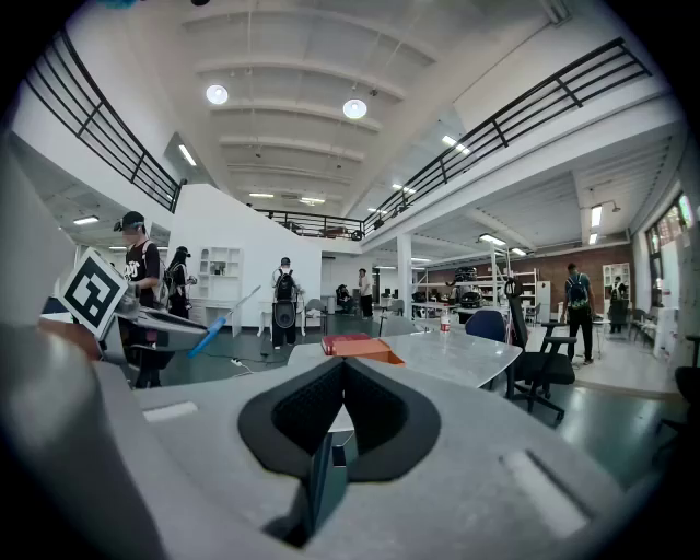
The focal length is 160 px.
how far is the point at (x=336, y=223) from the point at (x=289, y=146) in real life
Close to 3.20 m.
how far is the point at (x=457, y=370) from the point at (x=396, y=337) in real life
Close to 0.52 m.
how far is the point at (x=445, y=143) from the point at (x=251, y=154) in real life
Close to 6.61 m.
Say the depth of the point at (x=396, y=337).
About 1.05 m.
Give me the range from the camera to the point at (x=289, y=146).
Roughly 4.58 m.
